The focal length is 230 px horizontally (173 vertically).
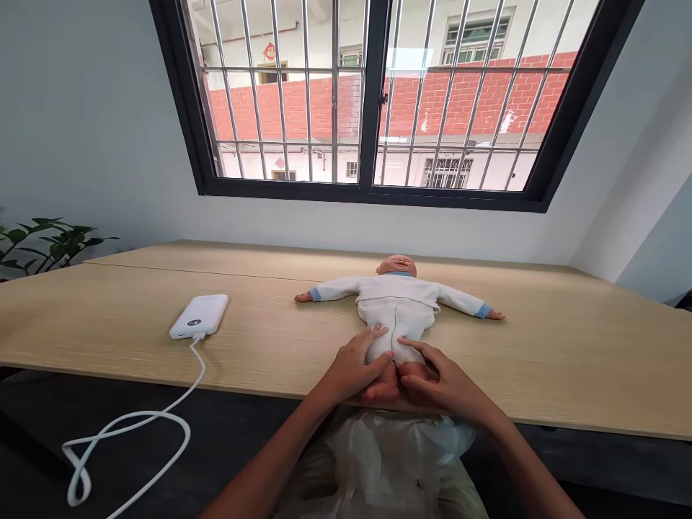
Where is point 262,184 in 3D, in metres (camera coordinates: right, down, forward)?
(-0.332, -0.397, 0.944)

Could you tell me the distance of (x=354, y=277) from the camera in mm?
589

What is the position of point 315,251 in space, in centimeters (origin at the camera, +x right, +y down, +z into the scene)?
(-16.5, -6.0, 127.1)

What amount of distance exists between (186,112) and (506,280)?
146.7 cm

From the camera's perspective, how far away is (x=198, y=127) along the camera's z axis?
91.3 cm

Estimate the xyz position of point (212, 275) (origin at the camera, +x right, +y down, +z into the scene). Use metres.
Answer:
(-0.479, 0.078, 0.864)

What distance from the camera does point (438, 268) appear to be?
40.08 inches

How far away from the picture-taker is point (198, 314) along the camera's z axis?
0.478 meters

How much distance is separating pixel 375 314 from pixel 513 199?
91.4 centimetres

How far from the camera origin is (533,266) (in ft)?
3.094

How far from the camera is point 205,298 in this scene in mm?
541

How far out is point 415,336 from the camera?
39.3cm

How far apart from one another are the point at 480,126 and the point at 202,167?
13.681ft

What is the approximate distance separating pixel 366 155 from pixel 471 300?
0.773 metres

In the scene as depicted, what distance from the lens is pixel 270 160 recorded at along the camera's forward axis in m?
5.492

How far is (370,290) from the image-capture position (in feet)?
1.747

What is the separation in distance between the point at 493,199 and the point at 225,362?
3.832 feet
